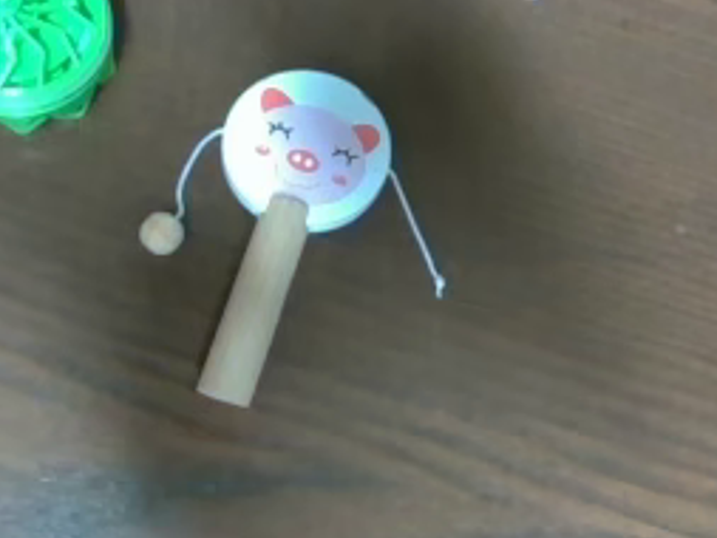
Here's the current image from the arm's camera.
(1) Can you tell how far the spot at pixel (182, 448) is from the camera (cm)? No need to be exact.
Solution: 26 cm.
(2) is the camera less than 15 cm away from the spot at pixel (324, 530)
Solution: No.
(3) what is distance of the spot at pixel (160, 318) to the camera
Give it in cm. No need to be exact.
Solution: 26 cm.
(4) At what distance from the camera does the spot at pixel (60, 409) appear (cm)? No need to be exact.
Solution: 25 cm.
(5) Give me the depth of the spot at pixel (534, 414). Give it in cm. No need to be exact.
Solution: 28 cm.
